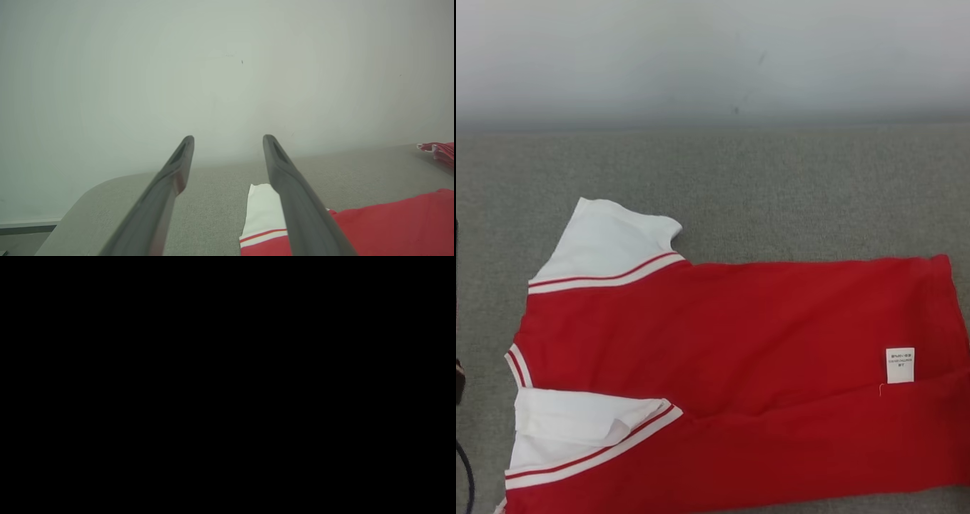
Please report the distance between the lens and the white sleeve @ (262, 210). Report lengths in millimeters. A rough figure will do.
306
Please report the distance between the lens and point (368, 76). Report lengths in millimeters. A rough figure will do.
564
Please report the distance between the lens and point (157, 45). Report lengths in millimeters. A rough figure will do.
449
Please report the distance between the lens and point (113, 145). Report lengths in millimeters. A rough figure will do.
532
Please report the distance between the lens and point (391, 126). Report lengths in millimeters. A rough figure will do.
658
Please report the distance between the lens and point (382, 183). Report lengths in millimeters. A rough figure will do.
354
